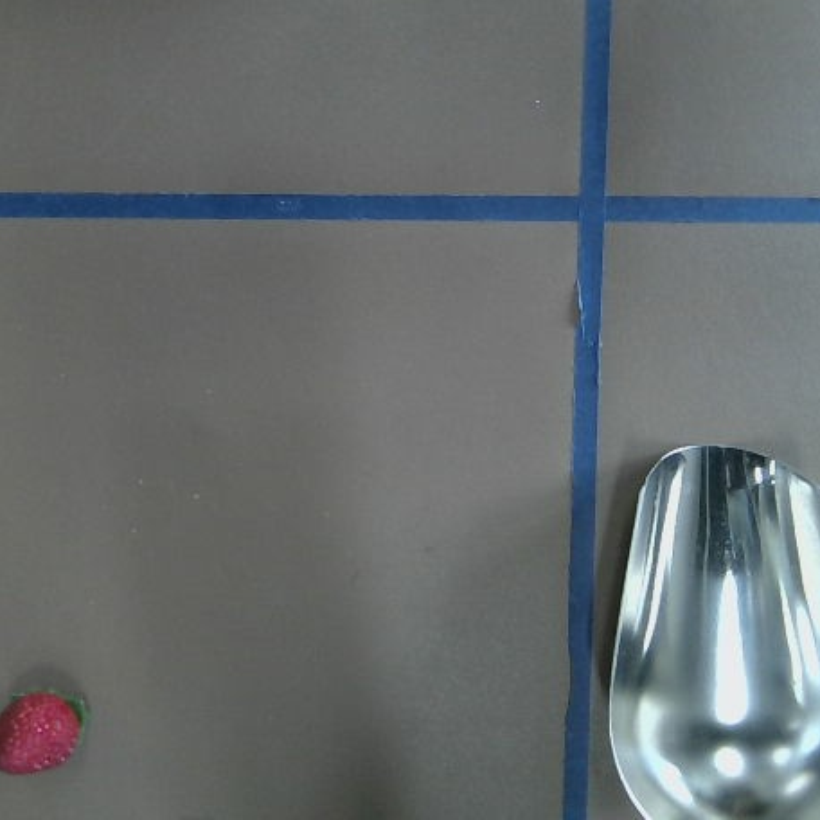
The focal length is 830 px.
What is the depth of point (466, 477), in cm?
33.6
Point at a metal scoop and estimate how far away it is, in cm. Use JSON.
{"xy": [734, 648], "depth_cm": 32.3}
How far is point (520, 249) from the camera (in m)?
0.330
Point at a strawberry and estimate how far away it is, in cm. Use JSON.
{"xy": [38, 732], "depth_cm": 32.3}
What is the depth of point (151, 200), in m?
0.331
